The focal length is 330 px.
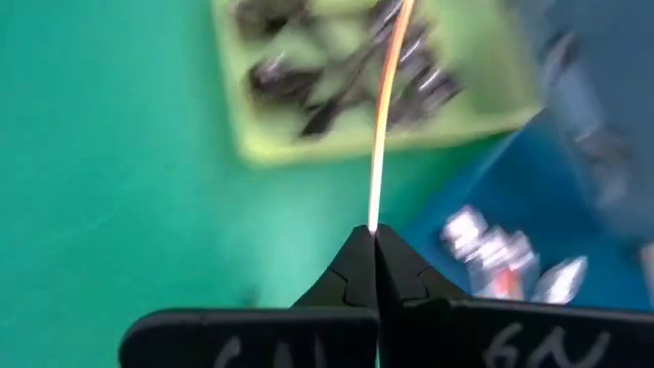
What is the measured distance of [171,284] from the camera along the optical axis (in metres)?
0.212

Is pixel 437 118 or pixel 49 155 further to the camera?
pixel 437 118

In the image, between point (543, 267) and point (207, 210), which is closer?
point (207, 210)

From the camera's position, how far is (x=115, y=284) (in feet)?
0.662

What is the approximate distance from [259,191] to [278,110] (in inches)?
2.64

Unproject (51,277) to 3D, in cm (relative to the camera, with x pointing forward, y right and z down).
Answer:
(19.1, -16.2, 5.4)

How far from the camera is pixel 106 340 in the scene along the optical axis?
0.195 metres

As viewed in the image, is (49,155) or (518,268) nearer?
(49,155)

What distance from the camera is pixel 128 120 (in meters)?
0.221

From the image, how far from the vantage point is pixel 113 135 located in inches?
8.53

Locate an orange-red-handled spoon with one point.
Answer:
(380, 123)

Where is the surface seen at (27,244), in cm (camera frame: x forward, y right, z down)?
(19.0, -17.6, 3.5)

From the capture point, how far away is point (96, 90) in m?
0.218

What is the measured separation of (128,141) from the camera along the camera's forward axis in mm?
219

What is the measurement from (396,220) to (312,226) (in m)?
0.074

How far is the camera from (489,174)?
0.324m

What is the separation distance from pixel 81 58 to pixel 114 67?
20 mm
